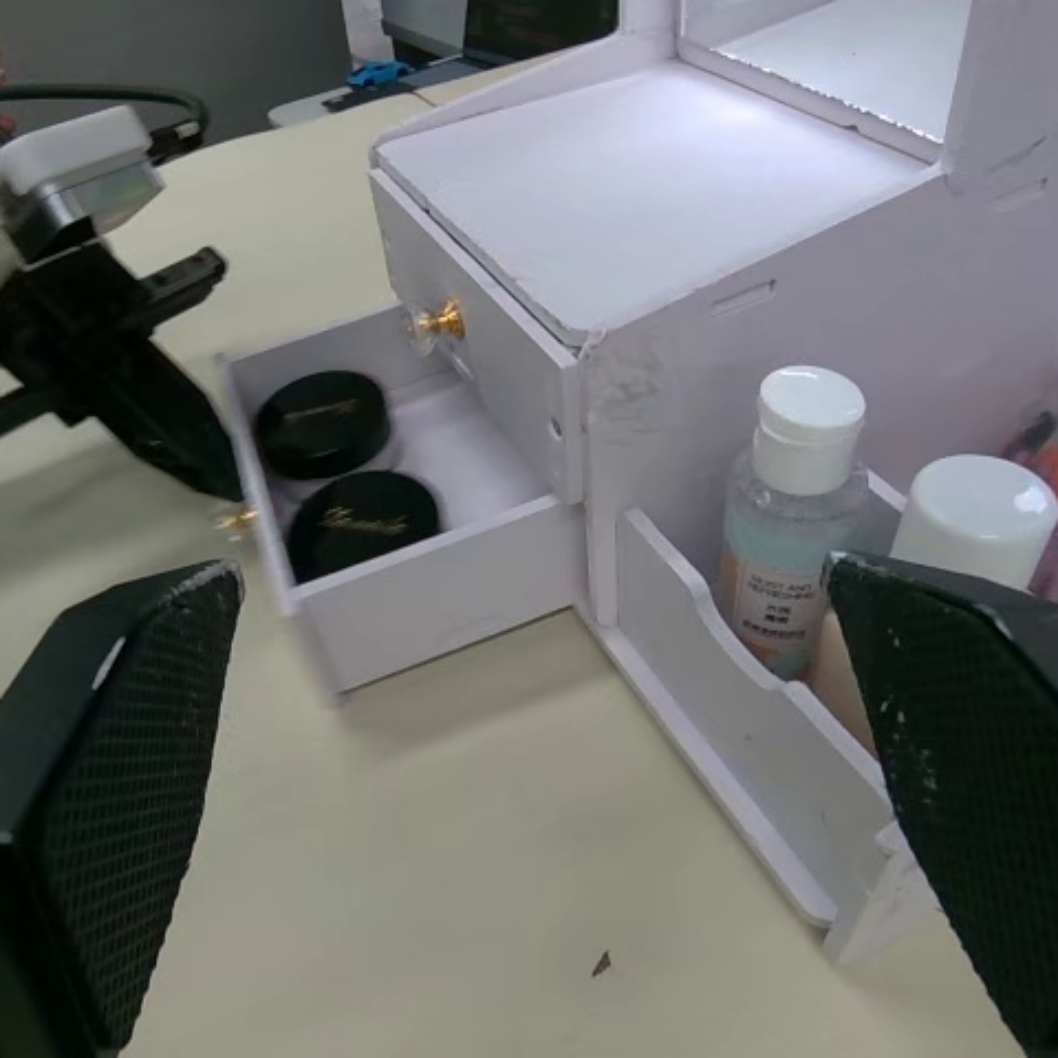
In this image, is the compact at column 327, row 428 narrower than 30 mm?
no
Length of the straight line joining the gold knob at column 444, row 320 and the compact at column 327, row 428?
approx. 72 mm
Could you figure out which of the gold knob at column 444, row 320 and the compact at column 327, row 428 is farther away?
the compact
